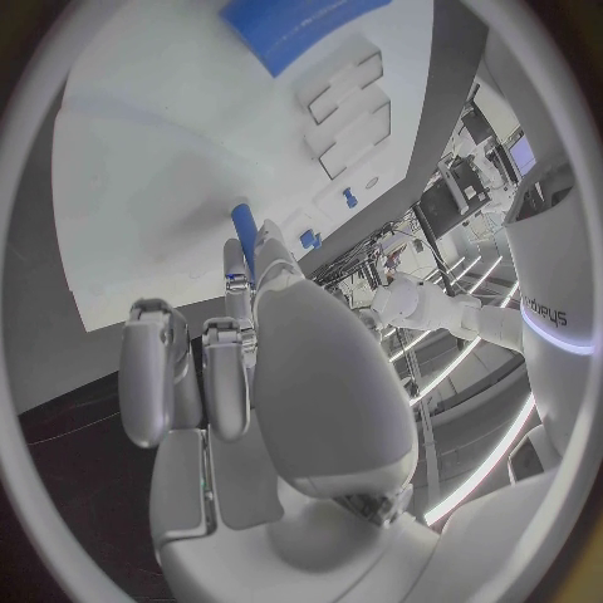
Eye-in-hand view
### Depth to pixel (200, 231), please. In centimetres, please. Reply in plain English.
Relative to the camera, pixel (200, 231) sits at a depth of 13.5 cm.

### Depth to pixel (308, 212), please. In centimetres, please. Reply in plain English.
Relative to the camera, pixel (308, 212) sits at a depth of 21.1 cm.

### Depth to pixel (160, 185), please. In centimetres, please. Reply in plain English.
Relative to the camera, pixel (160, 185) sits at a depth of 7.6 cm.

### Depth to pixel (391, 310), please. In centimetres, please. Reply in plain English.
Relative to the camera, pixel (391, 310) sits at a depth of 35.2 cm.

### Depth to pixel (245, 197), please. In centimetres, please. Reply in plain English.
Relative to the camera, pixel (245, 197) sits at a depth of 13.4 cm.

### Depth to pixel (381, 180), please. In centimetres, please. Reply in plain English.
Relative to the camera, pixel (381, 180) sits at a depth of 22.1 cm.

